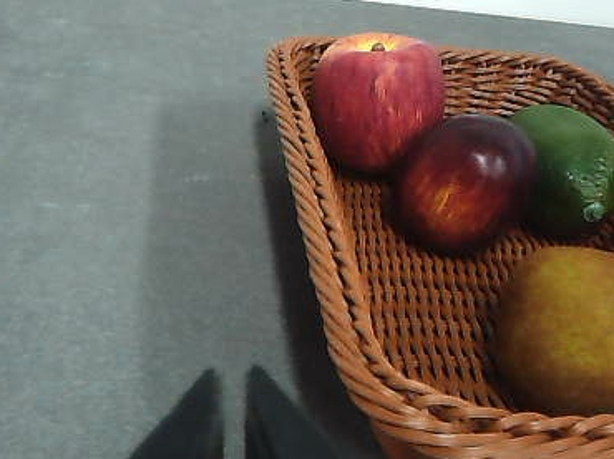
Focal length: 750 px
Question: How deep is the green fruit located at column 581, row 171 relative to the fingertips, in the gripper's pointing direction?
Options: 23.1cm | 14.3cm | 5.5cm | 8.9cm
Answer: 23.1cm

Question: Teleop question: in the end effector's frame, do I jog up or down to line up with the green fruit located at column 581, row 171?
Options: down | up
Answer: down

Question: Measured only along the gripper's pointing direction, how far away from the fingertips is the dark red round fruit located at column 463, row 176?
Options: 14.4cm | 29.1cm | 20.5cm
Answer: 20.5cm

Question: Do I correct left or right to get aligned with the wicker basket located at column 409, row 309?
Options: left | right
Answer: right

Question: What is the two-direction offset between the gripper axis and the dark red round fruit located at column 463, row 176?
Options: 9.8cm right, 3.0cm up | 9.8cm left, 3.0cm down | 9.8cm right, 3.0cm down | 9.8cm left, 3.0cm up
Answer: 9.8cm right, 3.0cm down

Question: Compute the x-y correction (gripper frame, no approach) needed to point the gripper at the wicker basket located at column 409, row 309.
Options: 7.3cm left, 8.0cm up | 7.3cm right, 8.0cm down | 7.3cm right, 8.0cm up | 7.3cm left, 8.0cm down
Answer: 7.3cm right, 8.0cm down

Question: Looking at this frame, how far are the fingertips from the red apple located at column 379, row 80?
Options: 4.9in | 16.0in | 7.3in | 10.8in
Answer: 10.8in

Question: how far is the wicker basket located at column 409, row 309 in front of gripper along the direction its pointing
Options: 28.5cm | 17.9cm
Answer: 17.9cm

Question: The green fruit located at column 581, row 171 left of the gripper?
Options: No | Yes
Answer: No

